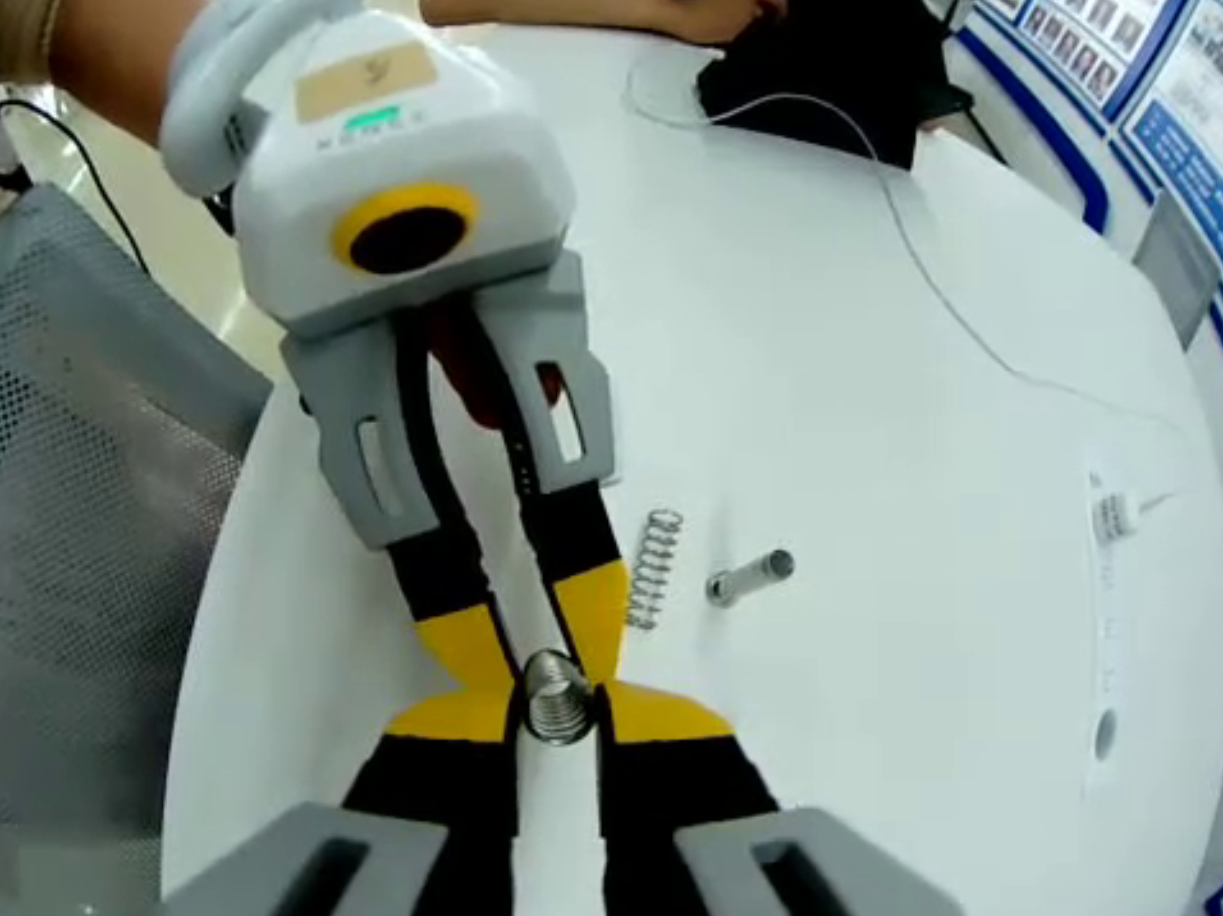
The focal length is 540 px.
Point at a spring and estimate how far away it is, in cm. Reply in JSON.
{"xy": [661, 533], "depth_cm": 23.7}
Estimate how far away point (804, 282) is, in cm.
31.9
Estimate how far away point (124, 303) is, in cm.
17.1
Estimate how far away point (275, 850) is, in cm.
4.3
